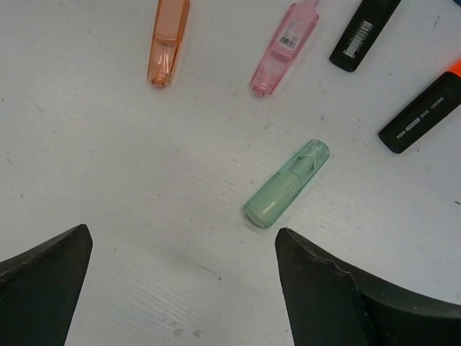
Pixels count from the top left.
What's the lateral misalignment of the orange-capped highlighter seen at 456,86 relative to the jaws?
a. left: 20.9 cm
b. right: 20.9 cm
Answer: b
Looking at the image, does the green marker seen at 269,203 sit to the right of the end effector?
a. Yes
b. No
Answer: a
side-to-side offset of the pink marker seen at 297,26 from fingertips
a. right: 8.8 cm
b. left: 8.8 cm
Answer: a
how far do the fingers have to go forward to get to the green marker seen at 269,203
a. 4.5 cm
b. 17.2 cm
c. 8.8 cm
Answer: c
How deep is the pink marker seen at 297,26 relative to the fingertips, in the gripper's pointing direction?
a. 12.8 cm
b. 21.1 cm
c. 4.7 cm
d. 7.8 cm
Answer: b
